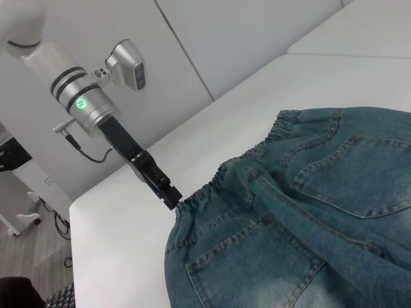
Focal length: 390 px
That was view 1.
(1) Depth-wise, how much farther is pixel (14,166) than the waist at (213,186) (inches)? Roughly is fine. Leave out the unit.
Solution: 46
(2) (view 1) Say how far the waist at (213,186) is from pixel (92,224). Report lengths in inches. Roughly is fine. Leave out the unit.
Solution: 10
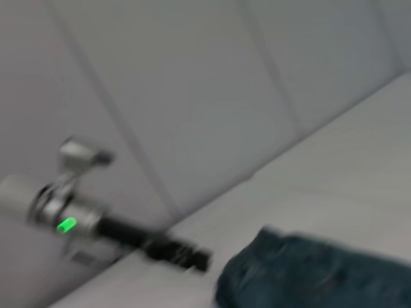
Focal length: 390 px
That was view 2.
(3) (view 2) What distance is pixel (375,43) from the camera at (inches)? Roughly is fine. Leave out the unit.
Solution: 39
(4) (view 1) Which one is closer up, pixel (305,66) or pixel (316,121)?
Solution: pixel (316,121)
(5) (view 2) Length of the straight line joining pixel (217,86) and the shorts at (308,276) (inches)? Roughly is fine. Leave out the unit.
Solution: 19
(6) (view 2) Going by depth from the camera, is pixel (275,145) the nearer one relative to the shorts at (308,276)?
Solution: no
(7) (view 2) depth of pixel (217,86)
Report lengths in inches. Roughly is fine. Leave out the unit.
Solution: 33
